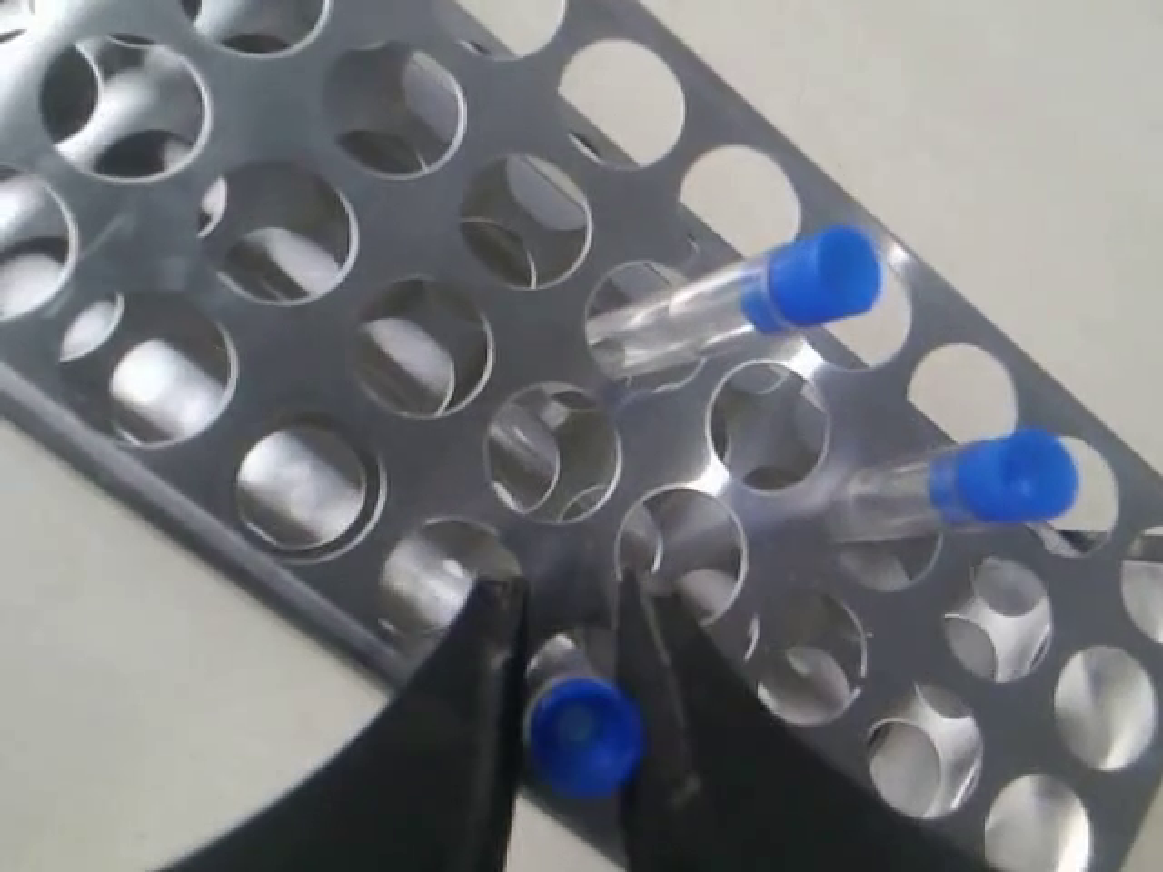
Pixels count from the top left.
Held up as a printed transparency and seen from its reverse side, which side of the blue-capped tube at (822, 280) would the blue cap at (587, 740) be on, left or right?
right

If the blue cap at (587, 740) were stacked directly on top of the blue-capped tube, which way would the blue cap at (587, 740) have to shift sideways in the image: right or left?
right

